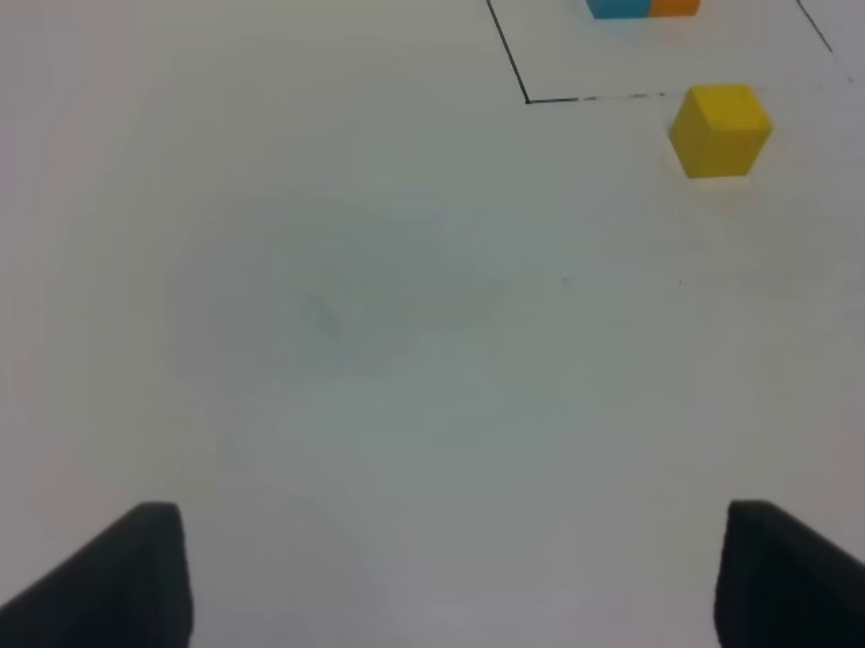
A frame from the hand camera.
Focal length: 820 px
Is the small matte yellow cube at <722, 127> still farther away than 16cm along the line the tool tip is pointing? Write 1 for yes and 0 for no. 1
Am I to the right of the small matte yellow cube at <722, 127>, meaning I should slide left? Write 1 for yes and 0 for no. 0
